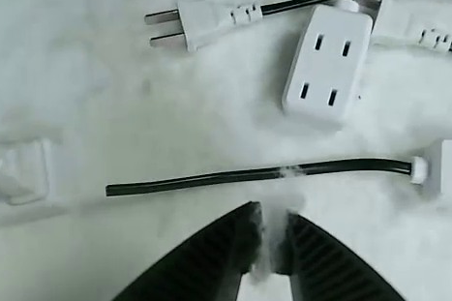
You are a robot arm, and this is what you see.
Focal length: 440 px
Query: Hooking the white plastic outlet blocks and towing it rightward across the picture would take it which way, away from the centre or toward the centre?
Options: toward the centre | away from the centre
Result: away from the centre
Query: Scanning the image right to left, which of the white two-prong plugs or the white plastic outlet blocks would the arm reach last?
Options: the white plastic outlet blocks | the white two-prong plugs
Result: the white two-prong plugs
